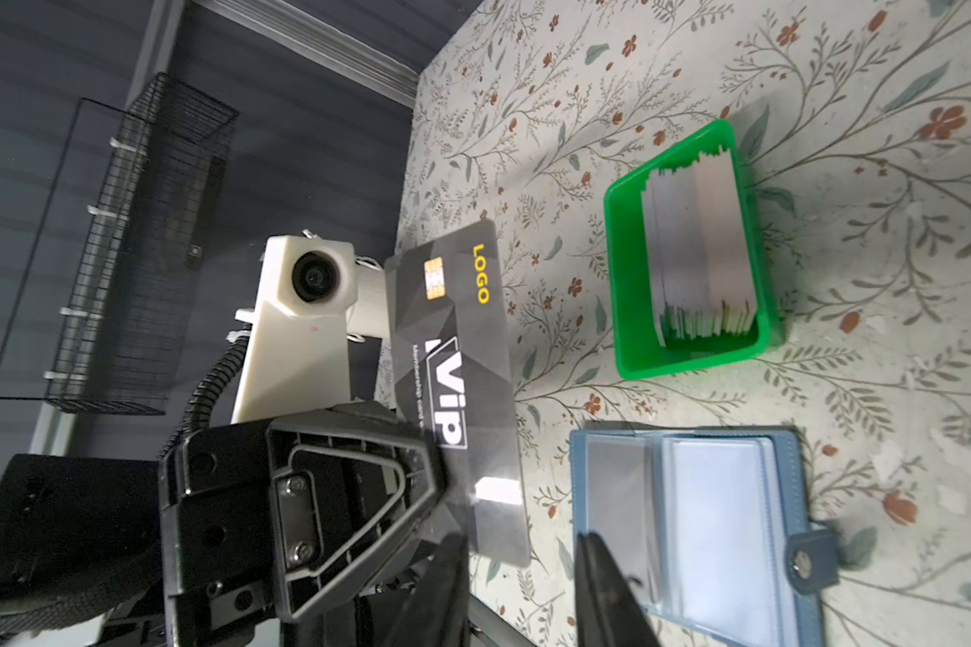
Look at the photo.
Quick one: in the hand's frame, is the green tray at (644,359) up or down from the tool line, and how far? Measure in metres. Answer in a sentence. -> The gripper's vertical error to the green tray at (644,359), expressed in its own frame, is 0.070 m down.
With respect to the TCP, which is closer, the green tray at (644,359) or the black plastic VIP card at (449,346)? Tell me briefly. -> The nearer one: the black plastic VIP card.
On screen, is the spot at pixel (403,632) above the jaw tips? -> No.
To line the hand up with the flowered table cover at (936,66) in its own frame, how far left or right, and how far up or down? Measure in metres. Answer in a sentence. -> Shift 0.201 m to the right and 0.086 m up.
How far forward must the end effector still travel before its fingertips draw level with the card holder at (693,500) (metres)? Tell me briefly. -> Approx. 0.122 m.
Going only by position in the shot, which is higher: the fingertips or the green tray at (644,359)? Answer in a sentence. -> In the shot, the green tray at (644,359) appears higher than the fingertips.
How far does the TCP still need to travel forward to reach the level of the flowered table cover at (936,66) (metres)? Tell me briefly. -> Estimated 0.174 m.
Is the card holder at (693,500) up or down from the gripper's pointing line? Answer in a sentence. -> In the gripper's own frame, the vertical direction toward the card holder at (693,500) is down.
